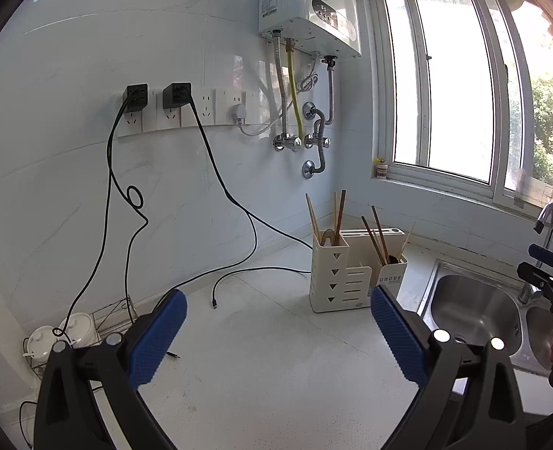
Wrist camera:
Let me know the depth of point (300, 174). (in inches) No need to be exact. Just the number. 30
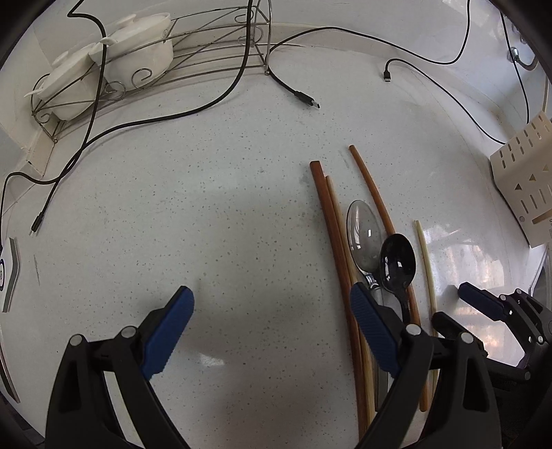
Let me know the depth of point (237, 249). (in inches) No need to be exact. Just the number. 5
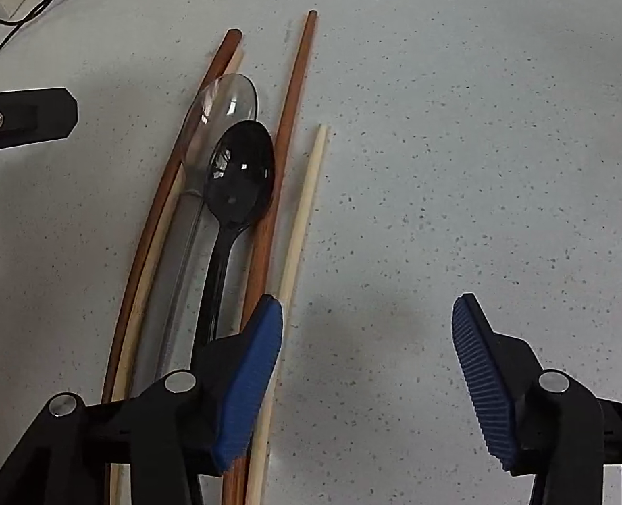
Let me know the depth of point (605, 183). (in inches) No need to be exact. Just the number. 5
